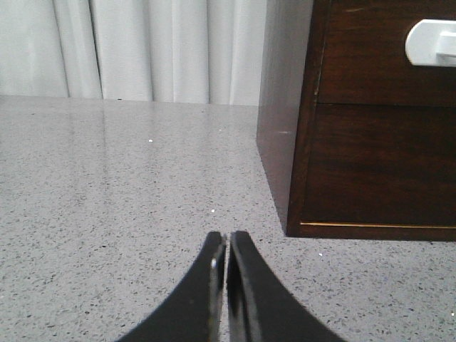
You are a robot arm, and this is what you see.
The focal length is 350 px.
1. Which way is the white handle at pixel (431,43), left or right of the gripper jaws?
right
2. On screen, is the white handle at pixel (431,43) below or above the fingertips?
above
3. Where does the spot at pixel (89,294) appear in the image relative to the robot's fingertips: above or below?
below
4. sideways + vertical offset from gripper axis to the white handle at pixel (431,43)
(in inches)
right 5.5in / up 2.4in
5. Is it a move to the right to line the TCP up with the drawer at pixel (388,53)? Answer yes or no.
yes
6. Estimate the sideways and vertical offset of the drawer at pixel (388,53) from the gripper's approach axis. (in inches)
right 4.5in / up 2.1in
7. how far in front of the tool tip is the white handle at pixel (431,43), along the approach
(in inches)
approx. 6.0in
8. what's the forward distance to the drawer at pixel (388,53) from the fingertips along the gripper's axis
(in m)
approx. 0.158m
